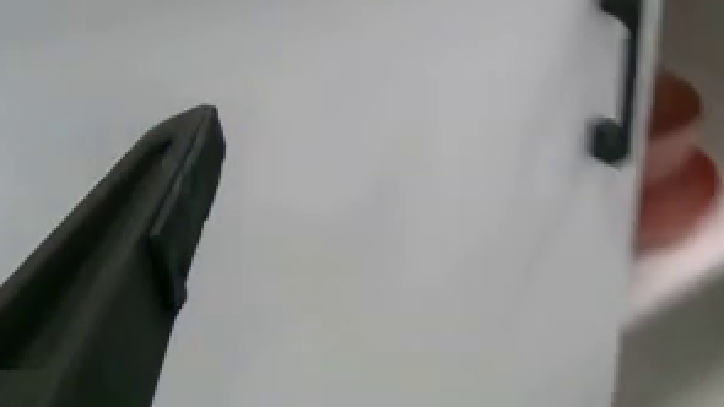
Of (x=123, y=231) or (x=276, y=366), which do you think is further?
(x=276, y=366)

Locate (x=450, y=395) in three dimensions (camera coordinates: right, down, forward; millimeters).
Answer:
(48, 103, 429)

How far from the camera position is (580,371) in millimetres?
490

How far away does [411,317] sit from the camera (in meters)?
0.39

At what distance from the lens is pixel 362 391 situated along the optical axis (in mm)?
389

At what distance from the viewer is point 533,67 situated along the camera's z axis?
0.35 m

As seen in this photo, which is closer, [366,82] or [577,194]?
[366,82]

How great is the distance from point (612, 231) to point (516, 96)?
0.423ft

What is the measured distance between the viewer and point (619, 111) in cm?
38.2

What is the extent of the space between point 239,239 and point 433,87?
0.10 meters

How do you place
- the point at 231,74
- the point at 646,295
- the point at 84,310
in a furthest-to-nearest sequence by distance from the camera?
1. the point at 646,295
2. the point at 231,74
3. the point at 84,310

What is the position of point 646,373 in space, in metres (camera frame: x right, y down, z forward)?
(0.300, 0.181, 0.818)

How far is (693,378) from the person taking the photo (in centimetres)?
80.8

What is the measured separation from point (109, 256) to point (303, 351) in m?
0.27

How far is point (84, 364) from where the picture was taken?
8.5cm

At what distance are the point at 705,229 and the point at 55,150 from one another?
0.49 m

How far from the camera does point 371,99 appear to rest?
1.033ft

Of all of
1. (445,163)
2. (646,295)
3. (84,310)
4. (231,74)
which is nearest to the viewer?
(84,310)

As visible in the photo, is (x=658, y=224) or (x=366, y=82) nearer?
(x=366, y=82)

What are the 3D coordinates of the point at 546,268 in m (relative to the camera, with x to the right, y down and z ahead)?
(0.099, 0.035, 0.424)

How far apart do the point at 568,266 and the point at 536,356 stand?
0.06m

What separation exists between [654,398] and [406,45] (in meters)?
0.62

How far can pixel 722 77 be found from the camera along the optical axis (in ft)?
2.52
